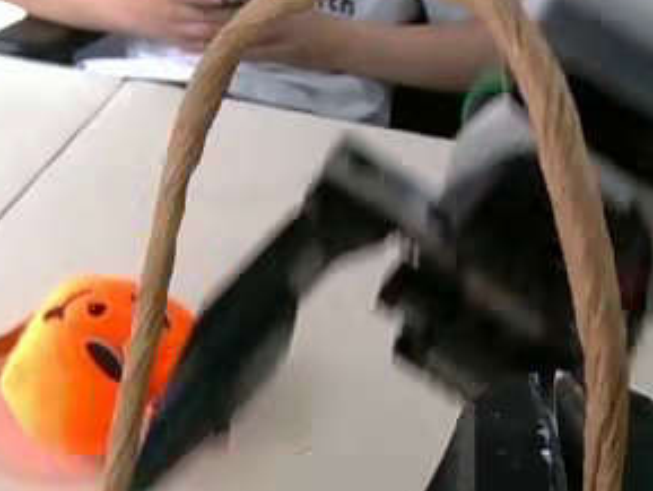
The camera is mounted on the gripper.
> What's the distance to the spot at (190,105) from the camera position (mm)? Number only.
104
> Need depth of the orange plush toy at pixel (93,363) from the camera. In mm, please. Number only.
361
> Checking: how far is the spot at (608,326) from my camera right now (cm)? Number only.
6.5
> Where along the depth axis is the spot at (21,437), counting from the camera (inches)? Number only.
14.8
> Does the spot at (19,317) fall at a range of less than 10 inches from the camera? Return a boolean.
false
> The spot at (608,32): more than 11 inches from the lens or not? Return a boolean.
false
